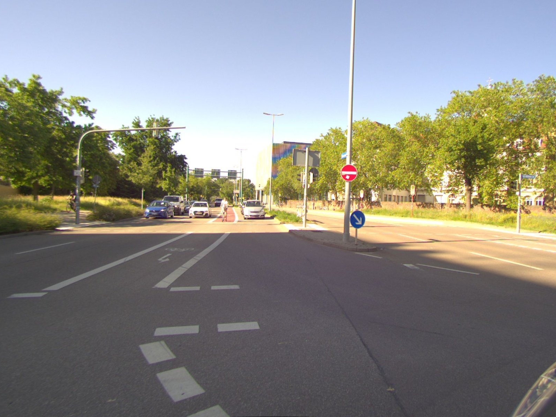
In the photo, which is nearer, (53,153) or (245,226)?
(245,226)

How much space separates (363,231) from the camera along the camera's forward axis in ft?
57.4

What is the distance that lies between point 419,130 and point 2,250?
62.0 meters

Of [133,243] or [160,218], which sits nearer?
[133,243]

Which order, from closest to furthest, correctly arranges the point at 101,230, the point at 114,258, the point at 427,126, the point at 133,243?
the point at 114,258, the point at 133,243, the point at 101,230, the point at 427,126

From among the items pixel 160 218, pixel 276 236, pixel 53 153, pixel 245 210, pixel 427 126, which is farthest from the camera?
pixel 427 126

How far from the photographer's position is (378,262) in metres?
8.50

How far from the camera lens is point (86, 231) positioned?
1586 centimetres

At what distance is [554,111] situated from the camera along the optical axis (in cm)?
4132

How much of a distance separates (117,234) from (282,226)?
9037 mm

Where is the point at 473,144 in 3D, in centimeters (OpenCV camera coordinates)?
(1872, -589, 3324)

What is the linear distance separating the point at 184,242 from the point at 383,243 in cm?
725

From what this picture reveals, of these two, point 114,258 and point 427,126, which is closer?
point 114,258

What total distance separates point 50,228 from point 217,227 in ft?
26.0

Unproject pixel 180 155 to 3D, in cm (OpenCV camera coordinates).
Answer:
(-2144, -1120, 7532)

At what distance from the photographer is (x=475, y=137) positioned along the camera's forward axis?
32658 millimetres

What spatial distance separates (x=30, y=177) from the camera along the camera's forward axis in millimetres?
33018

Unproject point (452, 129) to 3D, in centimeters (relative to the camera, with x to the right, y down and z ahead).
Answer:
(1891, -820, 3748)

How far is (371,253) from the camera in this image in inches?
398

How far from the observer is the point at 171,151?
7935 centimetres

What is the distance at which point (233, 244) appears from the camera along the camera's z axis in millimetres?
11874

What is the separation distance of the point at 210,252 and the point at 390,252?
533 centimetres

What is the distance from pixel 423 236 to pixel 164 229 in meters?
12.5
